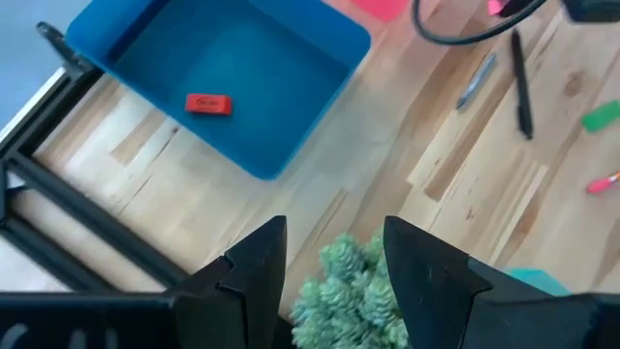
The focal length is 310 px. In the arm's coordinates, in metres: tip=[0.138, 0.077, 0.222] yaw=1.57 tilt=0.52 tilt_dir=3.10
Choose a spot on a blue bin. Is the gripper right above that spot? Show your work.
Blue bin: pixel (272, 52)
Spot straight below the gripper: (317, 232)
Error right in the picture ≈ -0.052 m
Error up in the picture ≈ 0.213 m
Picture right, in the arm's axes = (cos(yaw), sin(yaw)) = (cos(1.57), sin(1.57)) = (0.001, 1.000)
Picture up, in the arm's axes = (-sin(yaw), cos(yaw)) = (-1.000, 0.001)
Move = error right × picture right + error up × picture up = -0.052 × (0.001, 1.000) + 0.213 × (-1.000, 0.001) = (-0.213, -0.052) m
New position = tip + move = (0.138, 0.077) + (-0.213, -0.052) = (-0.075, 0.025) m
Length of the move = √((-0.213)² + (-0.052)²) = 0.219 m
Lined up (within 0.02 m)? 0.219 ≥ 0.02, so no
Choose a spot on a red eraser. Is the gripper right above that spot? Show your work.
Red eraser: pixel (203, 103)
Spot straight below the gripper: (317, 232)
Error right in the picture ≈ -0.128 m
Error up in the picture ≈ 0.145 m
Picture right, in the arm's axes = (cos(yaw), sin(yaw)) = (cos(1.57), sin(1.57)) = (0.001, 1.000)
Picture up, in the arm's axes = (-sin(yaw), cos(yaw)) = (-1.000, 0.001)
Move = error right × picture right + error up × picture up = -0.128 × (0.001, 1.000) + 0.145 × (-1.000, 0.001) = (-0.145, -0.128) m
New position = tip + move = (0.138, 0.077) + (-0.145, -0.128) = (-0.007, -0.051) m
Length of the move = √((-0.145)² + (-0.128)²) = 0.193 m
Lined up (within 0.02 m)? 0.193 ≥ 0.02, so no
